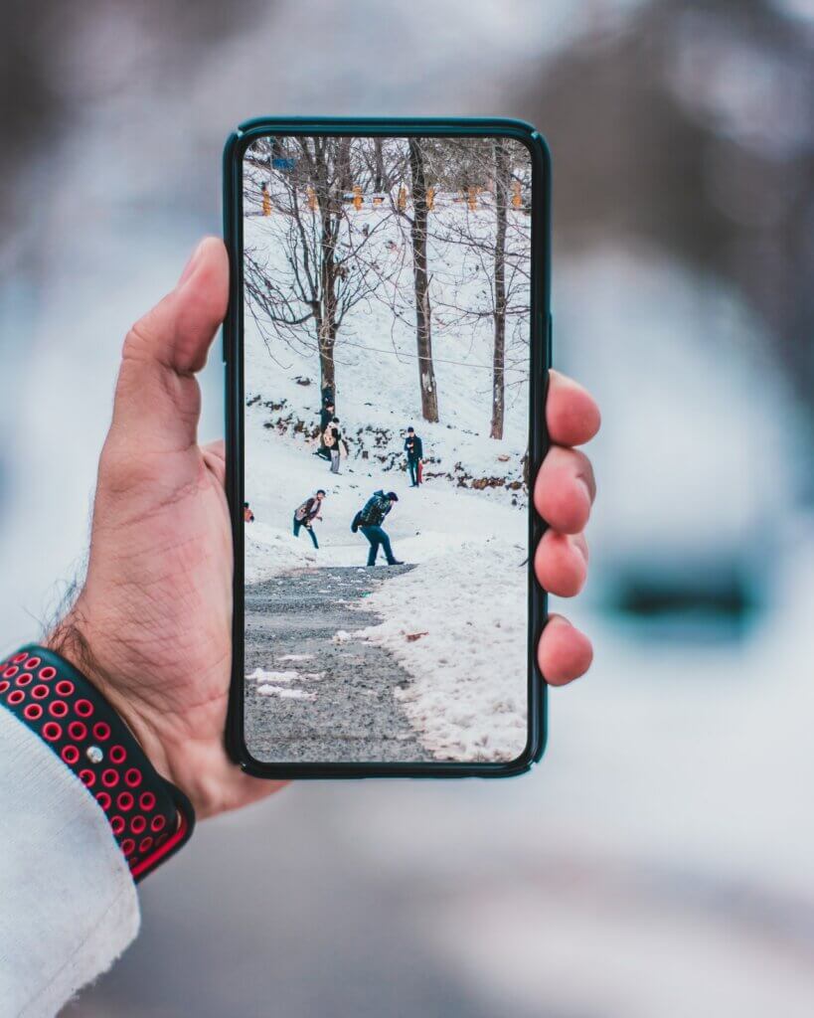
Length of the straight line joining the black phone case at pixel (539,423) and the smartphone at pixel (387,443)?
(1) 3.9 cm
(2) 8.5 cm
(1) 3.9 cm
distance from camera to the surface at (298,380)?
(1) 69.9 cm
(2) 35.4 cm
(2) 35.4 cm
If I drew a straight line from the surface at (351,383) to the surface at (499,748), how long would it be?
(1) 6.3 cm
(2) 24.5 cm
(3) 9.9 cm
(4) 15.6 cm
(3) 9.9 cm
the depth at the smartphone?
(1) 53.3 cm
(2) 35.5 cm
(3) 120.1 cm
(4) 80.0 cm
(2) 35.5 cm
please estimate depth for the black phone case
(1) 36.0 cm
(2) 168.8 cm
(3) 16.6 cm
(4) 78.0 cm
(1) 36.0 cm
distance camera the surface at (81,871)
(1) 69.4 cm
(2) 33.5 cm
(2) 33.5 cm
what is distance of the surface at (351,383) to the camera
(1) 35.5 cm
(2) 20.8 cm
(1) 35.5 cm
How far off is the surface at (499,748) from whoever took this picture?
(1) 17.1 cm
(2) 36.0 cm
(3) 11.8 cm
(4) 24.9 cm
(2) 36.0 cm
